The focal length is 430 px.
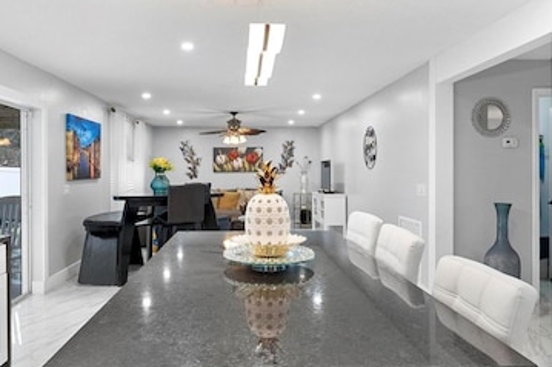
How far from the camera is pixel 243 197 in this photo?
9.34 m

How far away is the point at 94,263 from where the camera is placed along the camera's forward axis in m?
4.76

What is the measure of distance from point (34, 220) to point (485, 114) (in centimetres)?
473

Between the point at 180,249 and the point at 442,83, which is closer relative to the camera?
the point at 180,249

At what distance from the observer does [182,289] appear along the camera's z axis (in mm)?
1398

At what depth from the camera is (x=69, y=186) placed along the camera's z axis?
501cm

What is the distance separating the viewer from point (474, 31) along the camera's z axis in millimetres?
3435

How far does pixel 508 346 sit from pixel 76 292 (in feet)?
14.6

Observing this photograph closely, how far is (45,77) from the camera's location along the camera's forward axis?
14.4ft

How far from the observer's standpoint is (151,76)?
471 centimetres

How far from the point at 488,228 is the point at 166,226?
11.8 feet

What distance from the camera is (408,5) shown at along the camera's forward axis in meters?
2.86

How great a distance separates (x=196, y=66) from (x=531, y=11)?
9.51ft

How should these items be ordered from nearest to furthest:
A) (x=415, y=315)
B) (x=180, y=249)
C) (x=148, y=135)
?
(x=415, y=315) → (x=180, y=249) → (x=148, y=135)

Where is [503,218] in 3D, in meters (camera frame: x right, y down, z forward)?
(2.15, 0.33, 4.21)

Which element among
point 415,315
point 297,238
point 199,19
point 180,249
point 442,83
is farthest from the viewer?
point 442,83

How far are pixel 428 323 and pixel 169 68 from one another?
3928mm

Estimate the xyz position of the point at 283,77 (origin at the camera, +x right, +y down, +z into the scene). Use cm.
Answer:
(7, -125, 498)

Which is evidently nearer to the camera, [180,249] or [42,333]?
[180,249]

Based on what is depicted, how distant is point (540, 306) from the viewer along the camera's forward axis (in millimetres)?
4268

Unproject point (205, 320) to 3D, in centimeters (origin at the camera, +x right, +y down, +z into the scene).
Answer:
(-19, 35, 110)

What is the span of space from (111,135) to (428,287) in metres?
5.01

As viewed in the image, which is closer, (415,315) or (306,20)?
(415,315)
